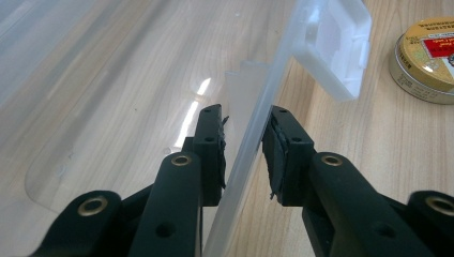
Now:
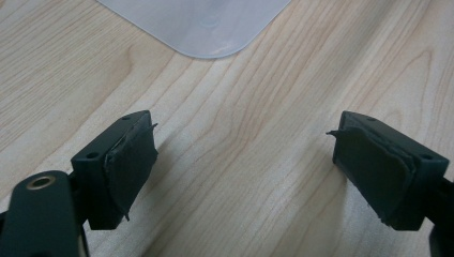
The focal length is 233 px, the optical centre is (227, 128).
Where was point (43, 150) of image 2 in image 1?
out of view
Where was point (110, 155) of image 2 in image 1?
on the gripper
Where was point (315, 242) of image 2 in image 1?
out of view
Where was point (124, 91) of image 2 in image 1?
out of view
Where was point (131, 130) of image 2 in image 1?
on the gripper
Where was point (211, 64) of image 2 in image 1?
out of view
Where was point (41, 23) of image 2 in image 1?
out of view
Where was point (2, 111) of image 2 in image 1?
out of view
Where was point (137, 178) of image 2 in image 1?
on the gripper
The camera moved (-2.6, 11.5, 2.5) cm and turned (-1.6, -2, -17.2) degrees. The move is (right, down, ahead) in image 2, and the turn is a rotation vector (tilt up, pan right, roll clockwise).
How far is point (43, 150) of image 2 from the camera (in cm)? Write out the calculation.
In image 1: out of view, so can't triangulate
Estimated depth ≈ 10.3 cm
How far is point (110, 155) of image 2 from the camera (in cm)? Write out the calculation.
In image 1: it moves with the camera, so can't triangulate
Estimated depth ≈ 6.3 cm
